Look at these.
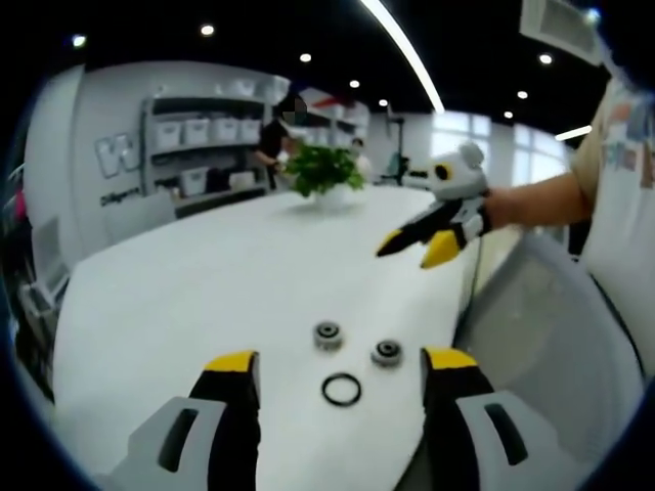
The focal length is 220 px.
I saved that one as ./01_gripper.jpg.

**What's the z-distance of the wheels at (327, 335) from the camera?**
27.7 centimetres

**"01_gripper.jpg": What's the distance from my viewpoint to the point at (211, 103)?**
163.9 centimetres

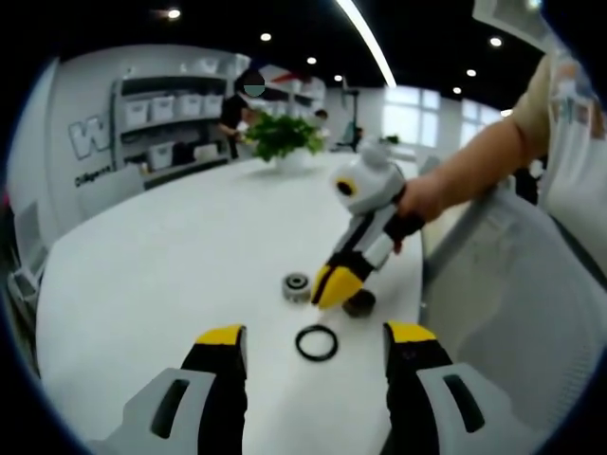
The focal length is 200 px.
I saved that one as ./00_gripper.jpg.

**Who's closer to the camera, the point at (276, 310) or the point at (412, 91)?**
the point at (276, 310)

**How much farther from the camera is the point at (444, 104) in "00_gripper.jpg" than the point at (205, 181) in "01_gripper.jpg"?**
139.2 centimetres

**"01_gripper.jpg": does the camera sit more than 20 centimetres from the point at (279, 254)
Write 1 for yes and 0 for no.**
1

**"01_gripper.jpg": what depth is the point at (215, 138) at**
169.0 centimetres

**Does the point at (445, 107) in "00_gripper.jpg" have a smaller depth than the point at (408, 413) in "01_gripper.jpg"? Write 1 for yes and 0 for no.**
0

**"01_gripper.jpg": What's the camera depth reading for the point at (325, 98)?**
334.7 centimetres

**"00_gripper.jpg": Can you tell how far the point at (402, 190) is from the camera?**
22.7 centimetres

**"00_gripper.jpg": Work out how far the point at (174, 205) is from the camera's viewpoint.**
58.0 centimetres

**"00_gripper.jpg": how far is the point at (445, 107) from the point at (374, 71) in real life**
197.0 centimetres

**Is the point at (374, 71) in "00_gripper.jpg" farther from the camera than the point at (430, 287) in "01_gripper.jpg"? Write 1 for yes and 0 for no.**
1

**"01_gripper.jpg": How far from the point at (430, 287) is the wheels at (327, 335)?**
25.2 centimetres

